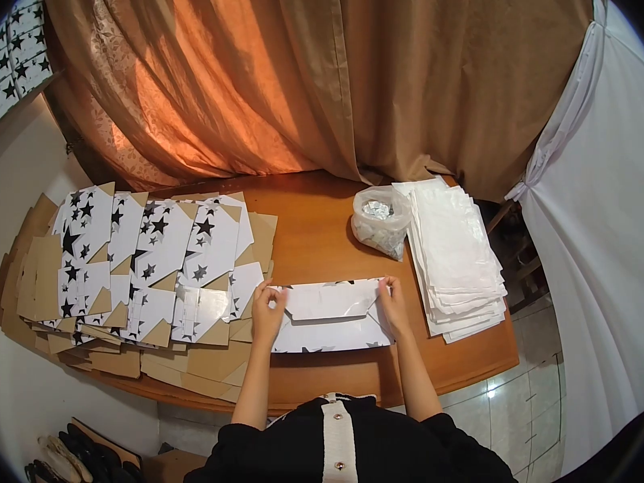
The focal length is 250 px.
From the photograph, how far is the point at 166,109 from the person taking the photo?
0.566 metres

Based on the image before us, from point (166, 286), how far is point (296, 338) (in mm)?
345

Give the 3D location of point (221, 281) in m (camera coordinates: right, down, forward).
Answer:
(-0.259, 0.105, 0.599)

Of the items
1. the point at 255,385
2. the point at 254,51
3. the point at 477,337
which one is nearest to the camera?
the point at 255,385

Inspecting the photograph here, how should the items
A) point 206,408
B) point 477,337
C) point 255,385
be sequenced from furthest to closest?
point 477,337, point 206,408, point 255,385

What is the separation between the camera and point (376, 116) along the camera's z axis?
25.35 inches

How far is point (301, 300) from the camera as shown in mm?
495

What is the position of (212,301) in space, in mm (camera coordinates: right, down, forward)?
(-271, 151, 564)

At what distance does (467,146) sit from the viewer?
2.375ft

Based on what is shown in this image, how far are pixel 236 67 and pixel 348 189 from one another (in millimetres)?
524

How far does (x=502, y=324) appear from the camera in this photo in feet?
1.814

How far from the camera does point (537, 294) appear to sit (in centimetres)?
106.6

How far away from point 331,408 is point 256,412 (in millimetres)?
138

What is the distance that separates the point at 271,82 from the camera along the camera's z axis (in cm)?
51.8

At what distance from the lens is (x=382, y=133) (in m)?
0.671

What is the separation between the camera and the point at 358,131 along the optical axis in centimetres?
74.4

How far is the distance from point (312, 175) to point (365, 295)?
1.684ft

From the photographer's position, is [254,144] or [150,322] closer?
[150,322]

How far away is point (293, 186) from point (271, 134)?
0.653ft

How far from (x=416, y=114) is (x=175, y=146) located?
29.94 inches

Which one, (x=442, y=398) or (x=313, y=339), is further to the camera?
(x=442, y=398)

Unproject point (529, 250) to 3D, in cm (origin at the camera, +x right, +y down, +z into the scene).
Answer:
(125.7, 6.1, 110.9)

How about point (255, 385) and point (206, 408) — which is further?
point (206, 408)
